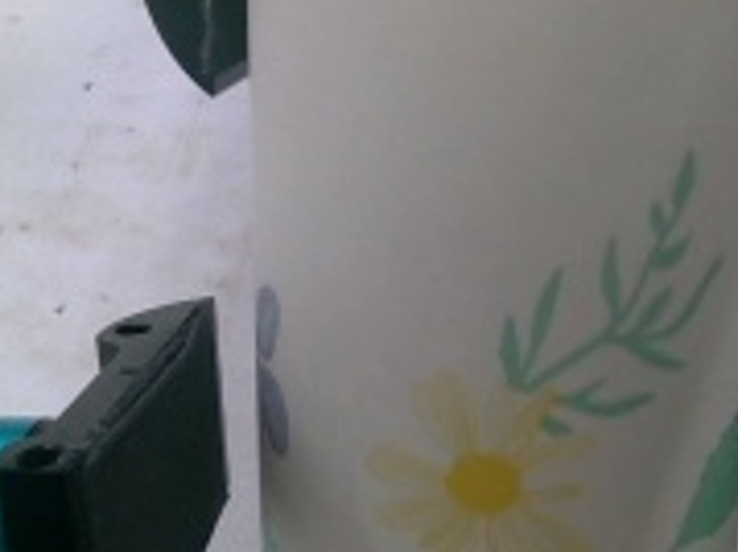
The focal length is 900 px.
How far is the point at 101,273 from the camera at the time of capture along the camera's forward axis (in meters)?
0.221

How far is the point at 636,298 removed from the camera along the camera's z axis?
0.074m

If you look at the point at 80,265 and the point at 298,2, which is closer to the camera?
the point at 298,2

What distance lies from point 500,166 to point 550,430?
0.075ft

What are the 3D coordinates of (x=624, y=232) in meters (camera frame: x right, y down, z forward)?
(0.021, -0.003, 0.072)

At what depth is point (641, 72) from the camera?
0.060m

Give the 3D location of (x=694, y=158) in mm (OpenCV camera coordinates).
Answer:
(27, -10, 73)

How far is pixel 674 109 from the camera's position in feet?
0.227

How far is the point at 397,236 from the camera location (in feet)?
0.248

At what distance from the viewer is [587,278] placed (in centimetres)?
7.3

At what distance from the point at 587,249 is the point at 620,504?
0.077 feet

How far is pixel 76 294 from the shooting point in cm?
21.8

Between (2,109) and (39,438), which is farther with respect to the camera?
(2,109)

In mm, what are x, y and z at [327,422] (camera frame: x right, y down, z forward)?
(-4, 14, 82)

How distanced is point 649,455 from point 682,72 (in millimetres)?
33

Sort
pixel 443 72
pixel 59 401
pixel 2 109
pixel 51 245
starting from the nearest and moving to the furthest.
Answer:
pixel 443 72, pixel 59 401, pixel 51 245, pixel 2 109

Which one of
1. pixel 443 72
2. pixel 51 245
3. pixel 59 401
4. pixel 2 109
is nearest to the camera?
pixel 443 72

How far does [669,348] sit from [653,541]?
0.019m

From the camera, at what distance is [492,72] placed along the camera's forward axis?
0.069m

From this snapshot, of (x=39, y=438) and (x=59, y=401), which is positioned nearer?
(x=39, y=438)

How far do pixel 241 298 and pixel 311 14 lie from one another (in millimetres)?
139

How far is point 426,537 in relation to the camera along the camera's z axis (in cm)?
7.9

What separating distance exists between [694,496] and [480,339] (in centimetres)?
2.6
